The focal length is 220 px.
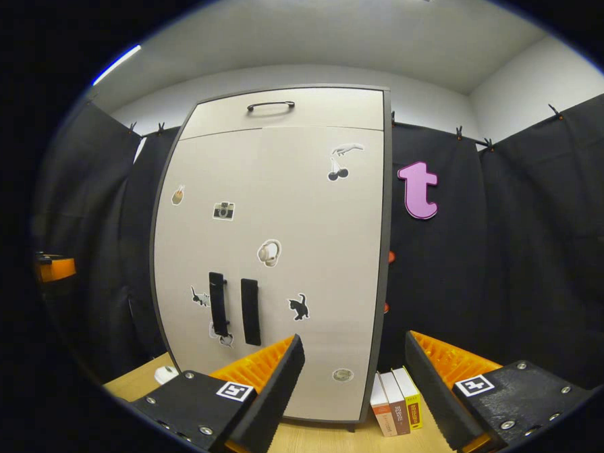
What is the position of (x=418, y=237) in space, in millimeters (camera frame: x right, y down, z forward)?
(439, 45, 732)

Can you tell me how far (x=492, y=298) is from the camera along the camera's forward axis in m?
0.60

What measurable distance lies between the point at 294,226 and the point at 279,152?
0.16 m

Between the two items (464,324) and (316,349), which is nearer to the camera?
(316,349)

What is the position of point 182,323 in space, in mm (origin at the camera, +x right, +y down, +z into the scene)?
(-270, 221, 364)

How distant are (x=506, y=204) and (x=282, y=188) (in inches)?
36.57

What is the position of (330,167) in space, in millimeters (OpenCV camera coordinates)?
(48, -120, 372)

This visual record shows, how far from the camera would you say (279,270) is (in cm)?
35.8

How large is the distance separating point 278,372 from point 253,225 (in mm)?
303

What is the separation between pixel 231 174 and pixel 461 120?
1658mm

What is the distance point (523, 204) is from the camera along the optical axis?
514 mm

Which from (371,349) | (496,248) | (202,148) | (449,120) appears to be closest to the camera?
(371,349)

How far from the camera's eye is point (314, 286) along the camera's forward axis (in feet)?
1.15

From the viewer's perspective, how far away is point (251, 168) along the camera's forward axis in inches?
15.35

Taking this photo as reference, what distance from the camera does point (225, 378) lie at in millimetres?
81

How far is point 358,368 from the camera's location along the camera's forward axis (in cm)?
32.9

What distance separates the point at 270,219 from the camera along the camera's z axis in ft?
1.22

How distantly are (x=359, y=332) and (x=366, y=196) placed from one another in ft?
0.93

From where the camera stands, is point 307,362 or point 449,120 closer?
point 307,362

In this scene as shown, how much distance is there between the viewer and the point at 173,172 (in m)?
0.43

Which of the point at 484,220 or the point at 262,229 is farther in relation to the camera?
the point at 484,220

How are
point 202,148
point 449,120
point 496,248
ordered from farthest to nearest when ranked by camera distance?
1. point 449,120
2. point 496,248
3. point 202,148

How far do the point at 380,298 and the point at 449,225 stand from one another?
0.61 metres
